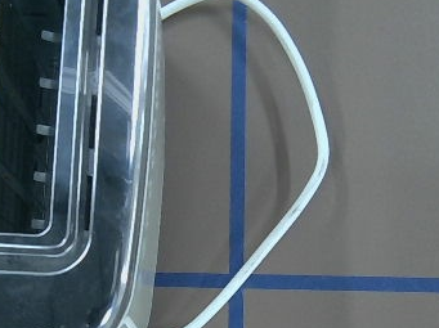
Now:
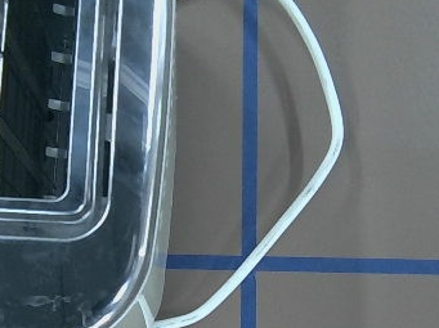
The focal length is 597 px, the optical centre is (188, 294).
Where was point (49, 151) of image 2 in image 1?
[37, 175]
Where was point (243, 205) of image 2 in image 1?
[231, 223]
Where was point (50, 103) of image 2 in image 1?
[39, 128]
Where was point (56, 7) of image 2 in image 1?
[44, 33]
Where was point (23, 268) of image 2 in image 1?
[7, 301]
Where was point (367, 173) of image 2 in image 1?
[353, 191]
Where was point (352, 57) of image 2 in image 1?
[338, 77]
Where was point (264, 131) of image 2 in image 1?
[252, 151]
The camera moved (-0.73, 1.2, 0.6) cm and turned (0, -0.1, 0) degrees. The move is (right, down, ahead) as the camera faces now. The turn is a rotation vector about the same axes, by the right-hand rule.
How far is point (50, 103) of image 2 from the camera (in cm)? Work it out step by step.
In image 1: (39, 128)
Lens distortion: small
Corrected for the turn = (39, 128) rotated by (0, 0.1, 0) degrees = (40, 128)
Shift in y = 128 - 103 = 25 px
Pixels from centre = 128 - 294 = -166 px
Depth = (focal length * move down - pixels from centre * move ahead) / shift = (597 * 1.2 - (-166) * 0.6) / 25 = (716.4 - (-99.6)) / 25 = 816 / 25 = 32.6 cm
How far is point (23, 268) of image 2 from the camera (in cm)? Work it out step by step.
In image 1: (7, 301)
Lens distortion: small
Corrected for the turn = (7, 301) rotated by (0, 0.1, 0) degrees = (8, 301)
Shift in y = 301 - 268 = 33 px
Pixels from centre = 301 - 294 = 7 px
Depth = (focal length * move down - pixels from centre * move ahead) / shift = (597 * 1.2 - 7 * 0.6) / 33 = (716.4 - 4.2) / 33 = 712.2 / 33 = 21.6 cm
